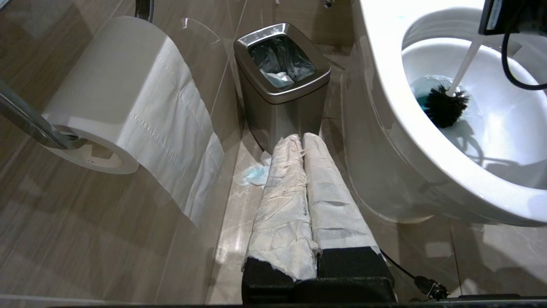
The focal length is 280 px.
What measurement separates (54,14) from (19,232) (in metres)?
0.17

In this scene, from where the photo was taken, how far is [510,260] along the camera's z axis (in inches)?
28.37

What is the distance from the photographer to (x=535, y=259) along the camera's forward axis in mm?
716

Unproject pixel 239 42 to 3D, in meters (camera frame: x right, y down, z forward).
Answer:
(-0.083, -0.290, 0.678)

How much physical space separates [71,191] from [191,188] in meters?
0.11

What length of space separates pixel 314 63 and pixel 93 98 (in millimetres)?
558

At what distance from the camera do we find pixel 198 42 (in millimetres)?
501

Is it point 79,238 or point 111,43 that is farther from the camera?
point 79,238

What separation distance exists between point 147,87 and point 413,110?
376 mm

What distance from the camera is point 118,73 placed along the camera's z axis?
0.19 meters

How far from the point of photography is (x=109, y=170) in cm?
21.4

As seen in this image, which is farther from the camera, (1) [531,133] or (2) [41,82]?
(1) [531,133]

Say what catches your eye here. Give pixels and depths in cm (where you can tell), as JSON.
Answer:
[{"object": "toilet paper roll", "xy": [128, 106], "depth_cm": 18.4}, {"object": "steel bin", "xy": [282, 81]}, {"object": "turquoise cleaner", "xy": [424, 102]}]

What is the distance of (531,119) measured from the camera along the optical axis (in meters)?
0.51

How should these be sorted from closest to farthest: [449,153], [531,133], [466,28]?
1. [449,153]
2. [531,133]
3. [466,28]

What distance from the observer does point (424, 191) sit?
445mm

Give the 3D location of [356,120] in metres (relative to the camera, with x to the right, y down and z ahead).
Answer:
(0.232, -0.110, 0.770)

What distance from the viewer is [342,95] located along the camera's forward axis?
97.4 cm
